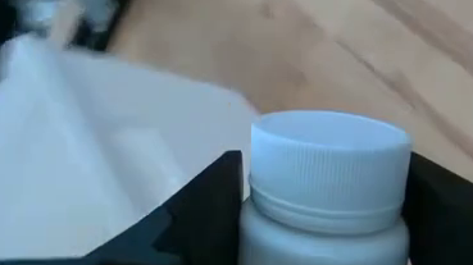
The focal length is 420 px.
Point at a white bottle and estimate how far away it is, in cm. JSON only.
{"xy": [324, 233], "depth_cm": 7.7}
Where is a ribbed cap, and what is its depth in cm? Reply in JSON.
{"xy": [330, 156], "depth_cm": 7.6}
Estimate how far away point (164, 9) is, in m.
0.514
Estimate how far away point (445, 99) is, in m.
0.302
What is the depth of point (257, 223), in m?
0.083
